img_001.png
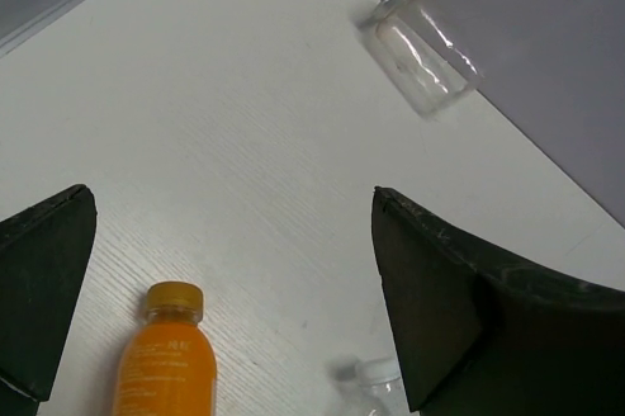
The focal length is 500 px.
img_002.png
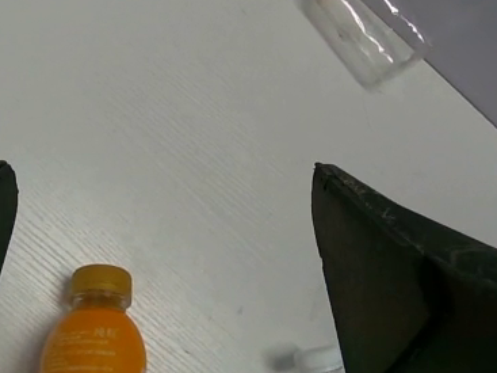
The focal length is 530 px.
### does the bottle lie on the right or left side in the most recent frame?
Left.

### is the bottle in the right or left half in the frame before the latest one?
Left.

